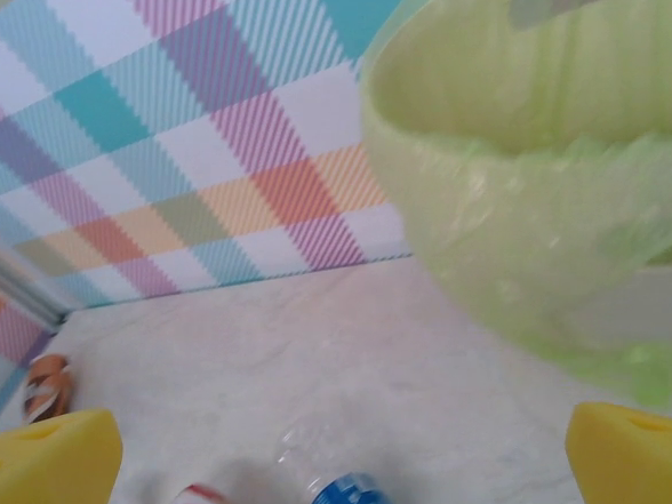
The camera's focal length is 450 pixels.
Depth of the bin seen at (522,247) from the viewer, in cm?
16.3
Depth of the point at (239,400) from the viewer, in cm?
53.1
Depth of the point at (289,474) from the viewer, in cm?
43.8
